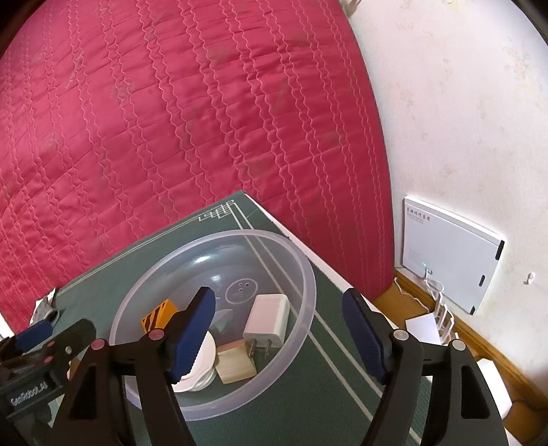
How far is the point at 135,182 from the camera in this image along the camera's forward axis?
42.1 cm

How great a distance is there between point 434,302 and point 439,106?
0.720m

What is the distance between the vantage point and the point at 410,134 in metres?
0.533

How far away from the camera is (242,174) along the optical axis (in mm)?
504

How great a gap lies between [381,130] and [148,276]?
0.727 metres

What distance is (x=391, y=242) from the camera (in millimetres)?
791

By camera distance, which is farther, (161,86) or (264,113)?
(264,113)

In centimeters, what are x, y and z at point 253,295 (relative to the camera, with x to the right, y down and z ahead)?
(-2.1, 7.2, 21.2)

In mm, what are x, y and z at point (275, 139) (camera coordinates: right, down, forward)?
(2, -200, 503)

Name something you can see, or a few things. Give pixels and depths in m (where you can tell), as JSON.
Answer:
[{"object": "orange striped wedge", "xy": [158, 313], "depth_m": 0.180}, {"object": "clear plastic bowl", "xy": [305, 272]}, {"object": "wooden block", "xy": [236, 361], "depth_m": 0.136}, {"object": "white wall box", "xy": [451, 265], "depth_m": 0.538}, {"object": "white charger", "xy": [268, 317], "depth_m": 0.158}, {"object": "white disc", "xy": [202, 372], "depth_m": 0.125}]

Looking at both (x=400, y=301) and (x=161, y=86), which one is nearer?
(x=161, y=86)

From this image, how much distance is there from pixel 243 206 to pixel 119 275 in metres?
0.285

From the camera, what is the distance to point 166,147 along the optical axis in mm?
423

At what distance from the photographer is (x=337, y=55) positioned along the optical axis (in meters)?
0.469

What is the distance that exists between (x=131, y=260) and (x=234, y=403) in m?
0.392

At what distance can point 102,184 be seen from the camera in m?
0.387

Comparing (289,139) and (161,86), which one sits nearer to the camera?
(161,86)

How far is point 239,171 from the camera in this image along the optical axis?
1.641 ft
